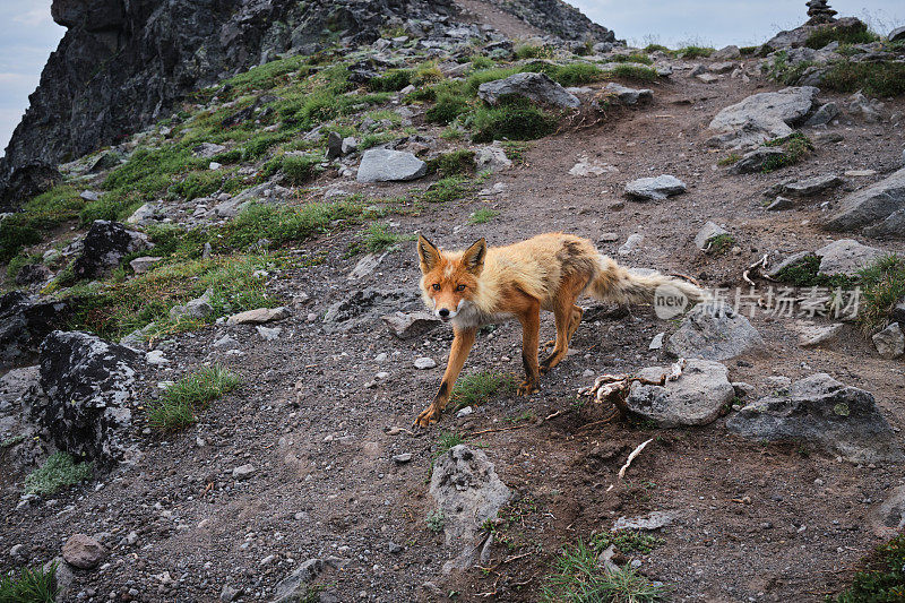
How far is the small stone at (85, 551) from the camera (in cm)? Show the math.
Edge pixels: (62, 551), (104, 551)
True size ~ 34.4 cm
Size in pixels = 104 - 62 = 42 px
Focal length ~ 520 px
Depth = focal length * true size / size in pixels = 520 * 34.4 / 42 = 425.9 cm
